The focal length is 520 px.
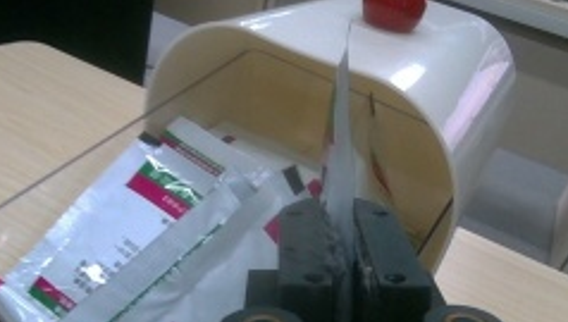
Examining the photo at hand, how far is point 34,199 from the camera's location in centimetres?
17.6

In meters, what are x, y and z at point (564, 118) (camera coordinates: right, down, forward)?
(0.745, -0.113, 1.387)

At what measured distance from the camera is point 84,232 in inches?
7.21

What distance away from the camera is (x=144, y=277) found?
141mm

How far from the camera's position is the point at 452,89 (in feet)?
0.613

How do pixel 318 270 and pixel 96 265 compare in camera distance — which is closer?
pixel 318 270

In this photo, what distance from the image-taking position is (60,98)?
557 mm

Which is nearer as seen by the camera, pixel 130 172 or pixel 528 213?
pixel 130 172

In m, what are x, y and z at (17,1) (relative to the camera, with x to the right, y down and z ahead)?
(-0.610, -0.365, 1.217)

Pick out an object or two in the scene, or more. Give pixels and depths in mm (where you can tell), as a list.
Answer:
- thin white packet [340, 122]
- box [423, 51]: 200 mm

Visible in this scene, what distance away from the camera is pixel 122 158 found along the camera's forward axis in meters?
0.200

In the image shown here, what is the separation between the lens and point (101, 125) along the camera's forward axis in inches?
20.71

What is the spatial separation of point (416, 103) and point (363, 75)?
0.063ft

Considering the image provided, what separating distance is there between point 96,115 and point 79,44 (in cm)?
93.3

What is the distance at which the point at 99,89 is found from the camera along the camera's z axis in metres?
0.595

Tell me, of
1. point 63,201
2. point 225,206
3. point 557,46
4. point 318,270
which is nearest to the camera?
point 318,270

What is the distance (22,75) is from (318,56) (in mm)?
515

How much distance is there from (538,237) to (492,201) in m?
0.211
